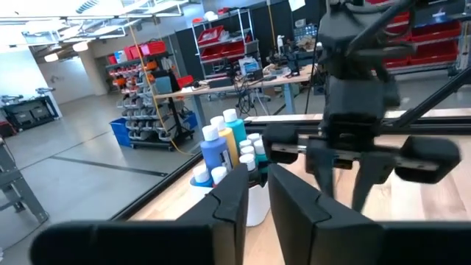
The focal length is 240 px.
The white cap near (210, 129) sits 17 inches from the camera.
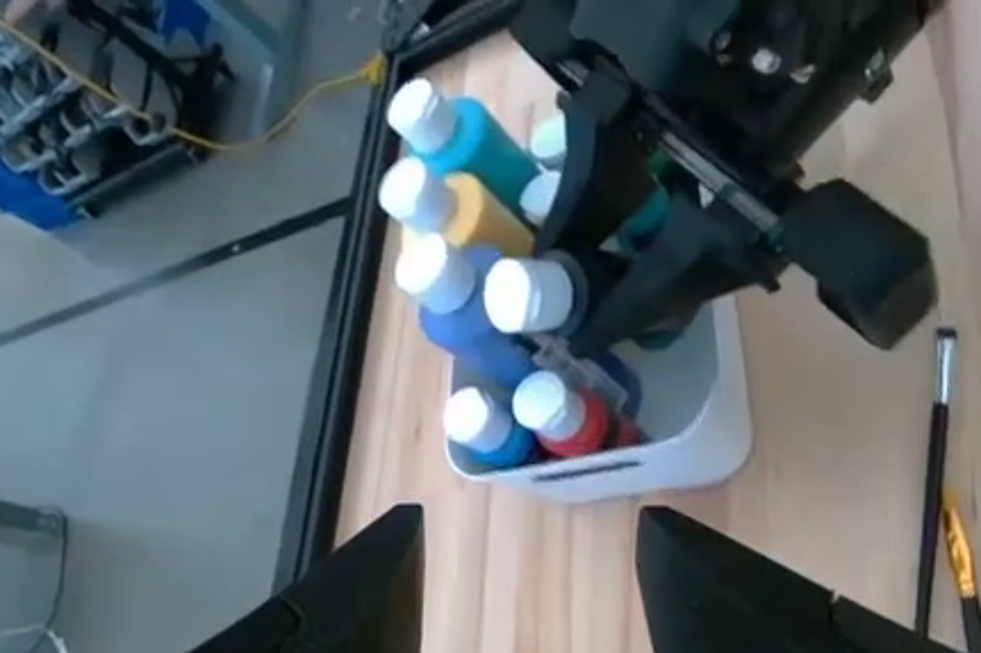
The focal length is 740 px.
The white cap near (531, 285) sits 11 inches from the camera.
